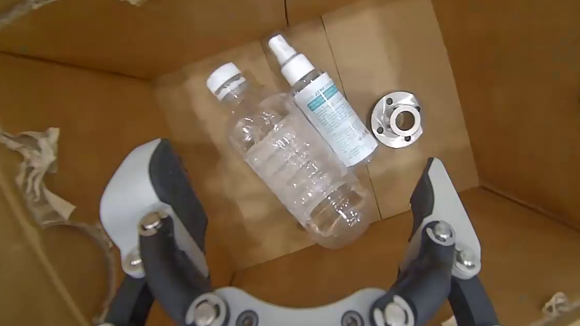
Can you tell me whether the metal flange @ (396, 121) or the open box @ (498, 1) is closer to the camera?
The open box is in front.

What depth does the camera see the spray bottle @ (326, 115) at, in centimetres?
About 21.5 cm from the camera.

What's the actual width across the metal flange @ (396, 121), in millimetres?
The metal flange @ (396, 121): about 49 mm.

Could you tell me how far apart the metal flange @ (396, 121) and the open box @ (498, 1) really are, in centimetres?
Roughly 12.1 cm.

